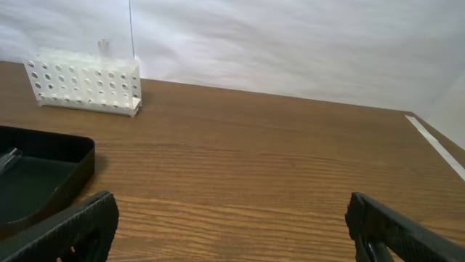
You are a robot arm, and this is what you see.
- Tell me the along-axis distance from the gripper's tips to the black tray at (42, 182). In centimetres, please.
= 15.5
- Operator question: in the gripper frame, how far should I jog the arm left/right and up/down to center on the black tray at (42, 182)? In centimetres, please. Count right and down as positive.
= (-24.1, 12.1)
